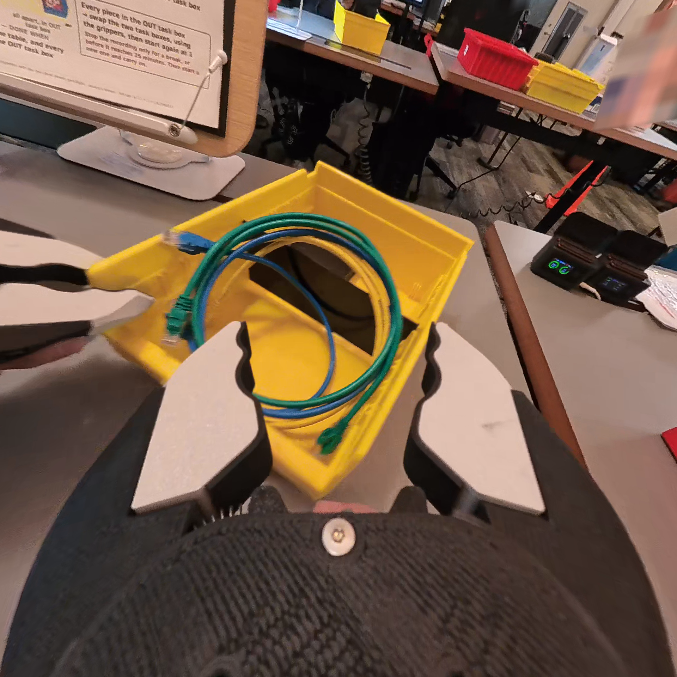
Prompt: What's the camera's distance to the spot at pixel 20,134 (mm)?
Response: 412 millimetres

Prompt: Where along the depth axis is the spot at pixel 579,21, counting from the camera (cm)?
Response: 223 centimetres

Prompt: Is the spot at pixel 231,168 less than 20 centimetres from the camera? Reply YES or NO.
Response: NO

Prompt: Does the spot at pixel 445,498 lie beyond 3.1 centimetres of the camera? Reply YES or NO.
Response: YES

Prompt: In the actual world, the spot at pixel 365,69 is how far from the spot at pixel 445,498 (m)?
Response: 1.64 metres

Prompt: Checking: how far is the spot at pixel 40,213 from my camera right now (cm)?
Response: 34 centimetres

